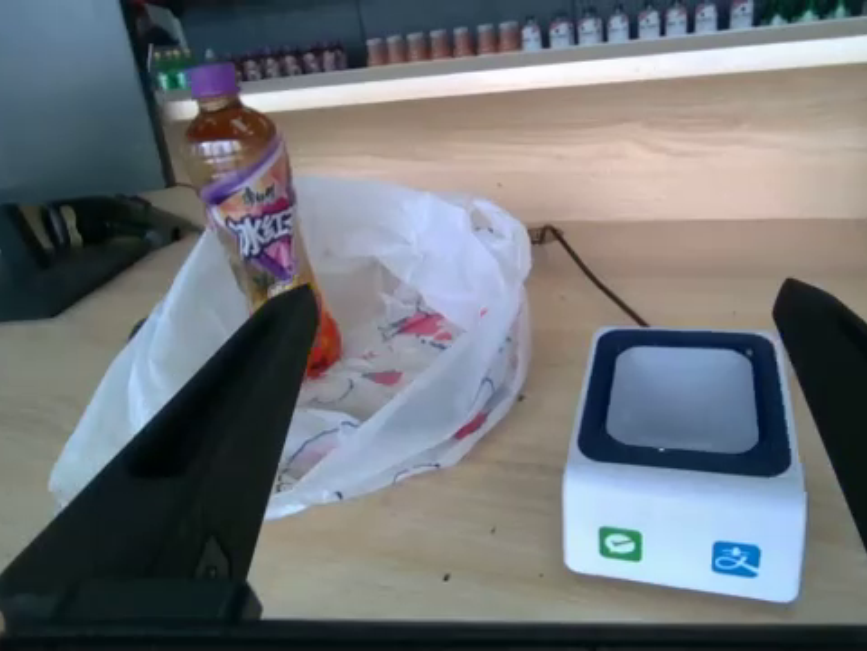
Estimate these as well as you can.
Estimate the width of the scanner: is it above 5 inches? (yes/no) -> No.
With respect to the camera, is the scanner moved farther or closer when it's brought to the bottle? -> farther
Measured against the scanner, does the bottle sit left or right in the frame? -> left
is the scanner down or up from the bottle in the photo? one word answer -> down
